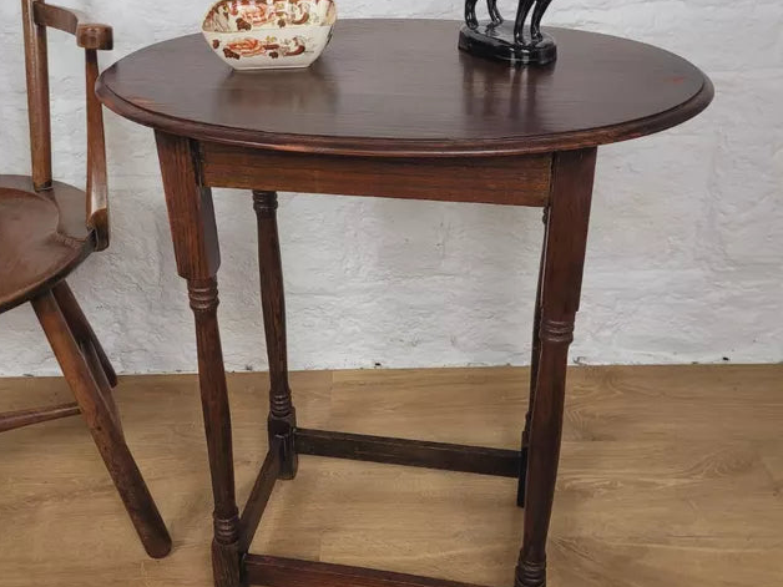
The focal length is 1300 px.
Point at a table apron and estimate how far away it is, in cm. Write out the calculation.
Position in the image: (380, 175)
Edges: (201, 167), (547, 182)
Apparent size = √((547 − 201)² + (182 − 167)²) = 346 px
Real size ≈ 40.3 cm
Depth = focal length × real size ÷ apparent size = 1300 × 40.3 ÷ 346 = 151.4 cm
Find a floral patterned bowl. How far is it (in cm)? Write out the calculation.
Position in the image: (269, 31)
Edges: (203, 35), (333, 25)
Apparent size = √((333 − 203)² + (35 − 25)²) = 130 px
Real size ≈ 16.5 cm
Depth = focal length × real size ÷ apparent size = 1300 × 16.5 ÷ 130 = 165.0 cm
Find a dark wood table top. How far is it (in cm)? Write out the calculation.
Position in the image: (412, 92)
Edges: (97, 92), (711, 92)
Apparent size = 711 − 97 = 614 px
Real size ≈ 73.2 cm
Depth = focal length × real size ÷ apparent size = 1300 × 73.2 ÷ 614 = 155.0 cm
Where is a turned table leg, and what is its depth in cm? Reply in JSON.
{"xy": [550, 381], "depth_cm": 157.9}
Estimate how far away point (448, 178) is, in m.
1.495
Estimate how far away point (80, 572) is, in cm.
190.6
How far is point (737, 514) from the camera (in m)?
1.985
